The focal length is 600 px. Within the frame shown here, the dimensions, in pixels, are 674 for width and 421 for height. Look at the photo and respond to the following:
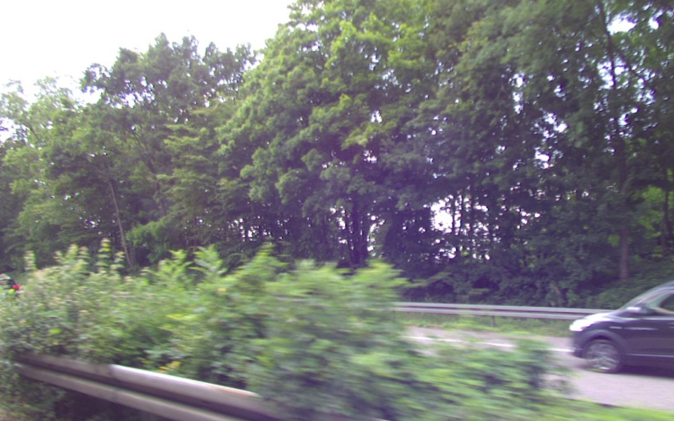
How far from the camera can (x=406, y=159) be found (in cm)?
2098

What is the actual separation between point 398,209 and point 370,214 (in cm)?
253

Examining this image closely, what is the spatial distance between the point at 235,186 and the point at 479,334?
26651 mm

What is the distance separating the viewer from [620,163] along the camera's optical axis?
19300 mm

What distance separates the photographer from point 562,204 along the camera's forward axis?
19.5 meters

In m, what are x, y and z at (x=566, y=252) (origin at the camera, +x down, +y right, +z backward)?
(1.33, 7.64, -19.48)

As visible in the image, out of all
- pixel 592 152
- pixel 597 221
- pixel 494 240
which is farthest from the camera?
pixel 494 240

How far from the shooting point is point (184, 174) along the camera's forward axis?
31.1 meters

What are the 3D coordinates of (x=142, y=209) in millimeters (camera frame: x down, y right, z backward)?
(-34, -14844, -47698)

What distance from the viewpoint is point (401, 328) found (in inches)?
783

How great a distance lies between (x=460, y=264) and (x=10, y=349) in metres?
17.2

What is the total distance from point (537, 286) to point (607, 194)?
3791 millimetres

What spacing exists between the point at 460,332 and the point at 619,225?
17.0 m

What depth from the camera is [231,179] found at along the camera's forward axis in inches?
1262

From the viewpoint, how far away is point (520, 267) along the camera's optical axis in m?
21.4

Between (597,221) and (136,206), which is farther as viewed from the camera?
(136,206)

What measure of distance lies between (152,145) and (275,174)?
32.0 feet

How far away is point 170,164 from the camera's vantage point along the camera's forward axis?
3599 centimetres

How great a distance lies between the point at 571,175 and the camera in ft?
69.4

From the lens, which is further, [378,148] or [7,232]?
[7,232]

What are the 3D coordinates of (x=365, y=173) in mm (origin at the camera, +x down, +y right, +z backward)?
(-1440, 1154, -24187)

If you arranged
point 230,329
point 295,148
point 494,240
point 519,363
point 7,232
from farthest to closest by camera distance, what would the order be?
point 7,232 → point 295,148 → point 494,240 → point 519,363 → point 230,329
